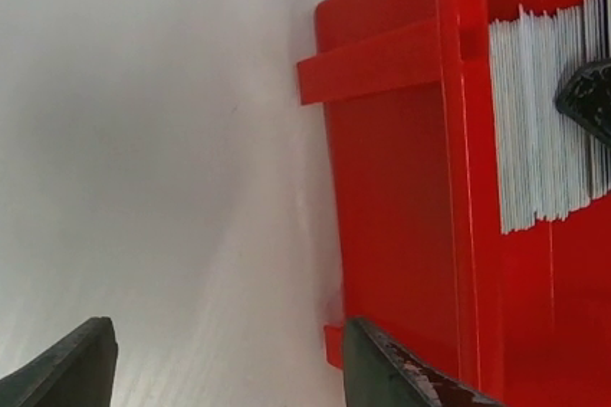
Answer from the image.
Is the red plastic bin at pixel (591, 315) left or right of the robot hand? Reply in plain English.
Horizontally, the red plastic bin is offset from the gripper to the right.
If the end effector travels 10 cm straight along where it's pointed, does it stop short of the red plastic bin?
No.
